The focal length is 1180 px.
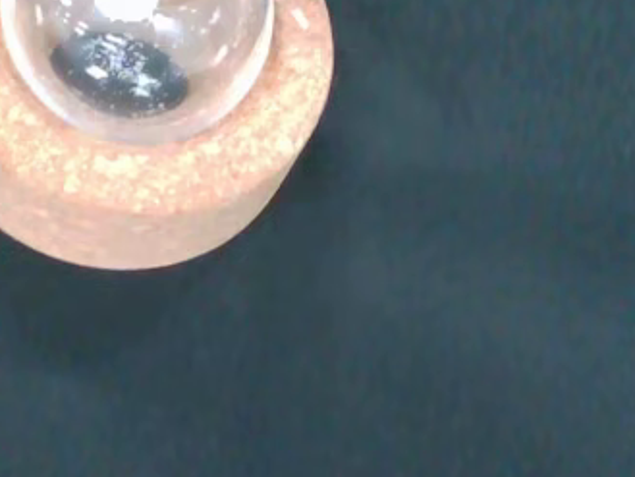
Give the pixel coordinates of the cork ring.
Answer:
(114, 163)

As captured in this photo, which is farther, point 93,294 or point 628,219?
point 628,219

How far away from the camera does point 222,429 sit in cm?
22.7

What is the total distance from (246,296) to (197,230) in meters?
0.02

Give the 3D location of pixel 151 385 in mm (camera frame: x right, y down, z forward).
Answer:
(-32, 28, 226)

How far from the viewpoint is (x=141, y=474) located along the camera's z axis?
0.719ft

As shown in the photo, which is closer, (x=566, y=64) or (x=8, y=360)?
(x=8, y=360)

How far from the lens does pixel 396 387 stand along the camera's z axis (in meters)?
0.24

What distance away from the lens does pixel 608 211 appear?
27.2cm

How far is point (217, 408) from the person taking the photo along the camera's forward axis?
228 mm

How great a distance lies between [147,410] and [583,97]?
0.422ft

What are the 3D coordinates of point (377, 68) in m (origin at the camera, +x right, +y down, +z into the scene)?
(0.013, -0.038, 0.268)

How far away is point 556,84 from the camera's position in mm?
281

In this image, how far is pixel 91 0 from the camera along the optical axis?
0.678 feet

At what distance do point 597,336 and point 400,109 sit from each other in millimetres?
66

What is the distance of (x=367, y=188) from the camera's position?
0.26 m

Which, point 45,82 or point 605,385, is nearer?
point 45,82

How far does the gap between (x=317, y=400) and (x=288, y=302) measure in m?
0.02
